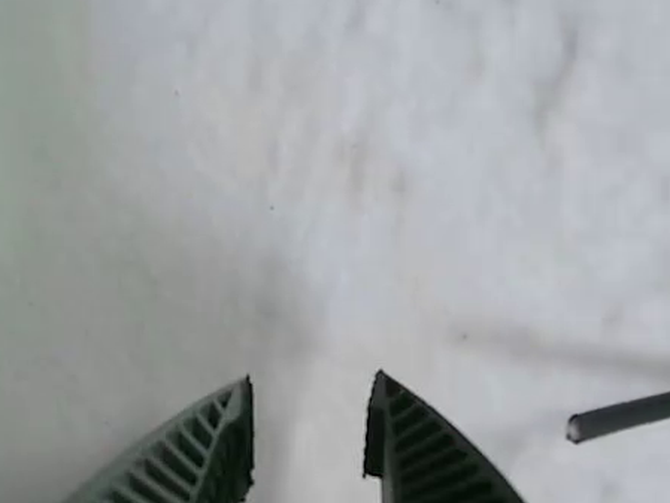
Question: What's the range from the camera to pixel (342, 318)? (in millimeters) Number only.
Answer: 145

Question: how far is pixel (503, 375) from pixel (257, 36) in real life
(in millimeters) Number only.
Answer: 88

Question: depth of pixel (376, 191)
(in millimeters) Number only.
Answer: 144

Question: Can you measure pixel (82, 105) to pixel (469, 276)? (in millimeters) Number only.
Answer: 92

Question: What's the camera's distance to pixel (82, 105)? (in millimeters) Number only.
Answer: 149

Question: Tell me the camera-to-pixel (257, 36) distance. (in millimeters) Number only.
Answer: 145

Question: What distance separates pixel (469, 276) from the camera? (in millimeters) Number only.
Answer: 143

